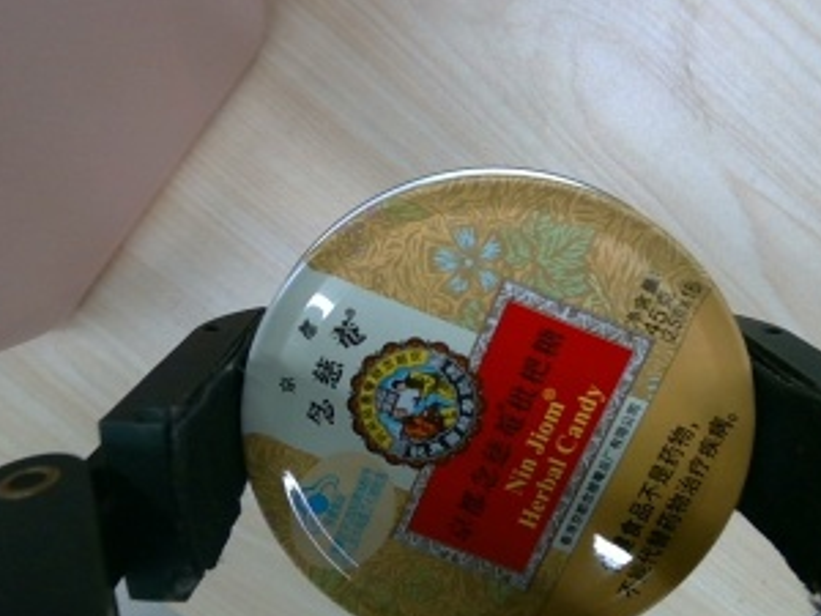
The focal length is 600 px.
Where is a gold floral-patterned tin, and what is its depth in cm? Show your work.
Position in the image: (499, 417)
Edges: (244, 401), (751, 401)
Span in pixels = 751 - 244 = 507 px
Real span ~ 6.1 cm
Distance from the camera = focal length * real span / span in pixels = 600 * 6.1 / 507 = 7.2 cm
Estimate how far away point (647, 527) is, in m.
0.073
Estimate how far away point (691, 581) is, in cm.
22.3
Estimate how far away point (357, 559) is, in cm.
7.4
